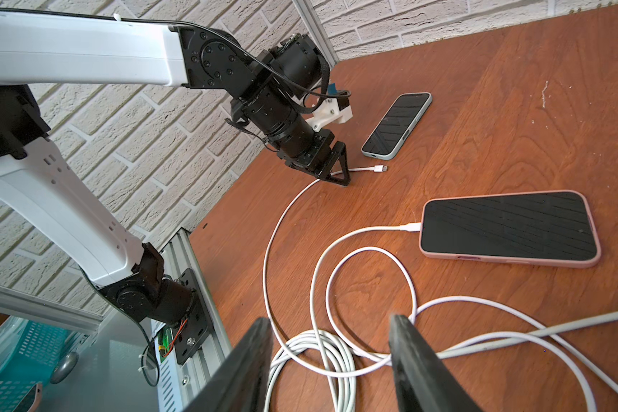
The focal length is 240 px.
(1) Are my fingertips within 40 cm of the pink-cased phone? True or false?
Solution: True
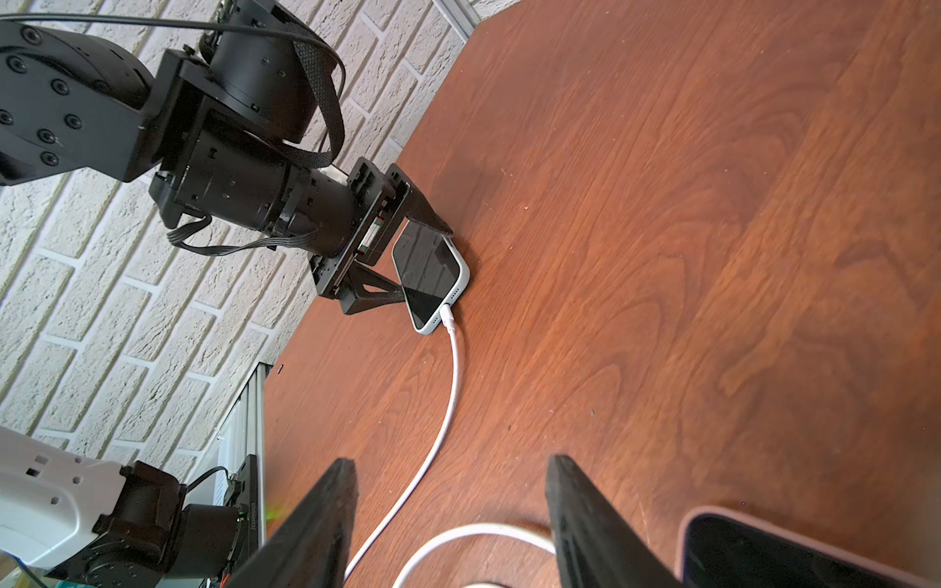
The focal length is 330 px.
(2) Are my fingertips within 10 cm of the phone at pixel (x=433, y=275)? True or false?
Solution: False
